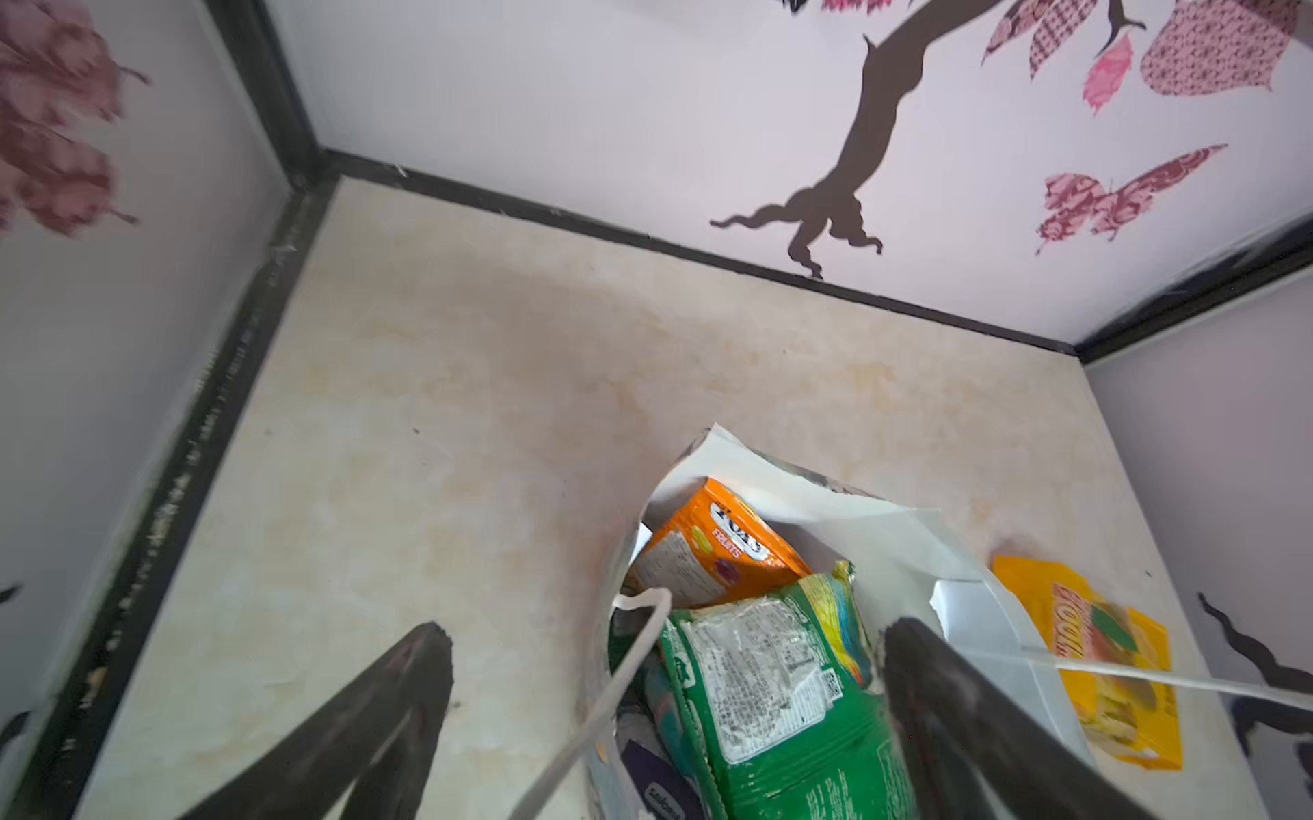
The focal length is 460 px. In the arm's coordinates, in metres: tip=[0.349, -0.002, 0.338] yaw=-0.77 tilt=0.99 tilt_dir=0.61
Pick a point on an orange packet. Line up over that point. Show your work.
Orange packet: at (713, 556)
Where the gripper would land: (546, 657)
Error right in the image ≈ 0.079 m
Error up in the image ≈ 0.049 m
Image right, in the arm's axes = (cos(yaw), sin(yaw)) = (cos(-0.77), sin(-0.77)) = (0.718, -0.696)
Image up, in the arm's axes = (-sin(yaw), cos(yaw)) = (0.696, 0.718)
Move = error right × image right + error up × image up = 0.079 × (0.718, -0.696) + 0.049 × (0.696, 0.718) = (0.091, -0.020) m
Goal = tip + move = (0.349, -0.002) + (0.091, -0.020) = (0.440, -0.022) m
Length of the move = √(0.091² + (-0.020)²) = 0.093 m
Already lined up (within 0.02 m)? 0.093 ≥ 0.02, so no
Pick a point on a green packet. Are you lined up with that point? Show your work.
Green packet: at (768, 661)
Where the gripper would land: (546, 657)
Error right in the image ≈ 0.086 m
Error up in the image ≈ -0.003 m
Image right, in the arm's axes = (cos(yaw), sin(yaw)) = (cos(-0.77), sin(-0.77)) = (0.718, -0.696)
Image up, in the arm's axes = (-sin(yaw), cos(yaw)) = (0.696, 0.718)
Move = error right × image right + error up × image up = 0.086 × (0.718, -0.696) + (-0.003) × (0.696, 0.718) = (0.060, -0.062) m
Goal = tip + move = (0.349, -0.002) + (0.060, -0.062) = (0.409, -0.064) m
Length of the move = √(0.060² + (-0.062)²) = 0.086 m
Lined up (within 0.02 m)? 0.086 ≥ 0.02, so no
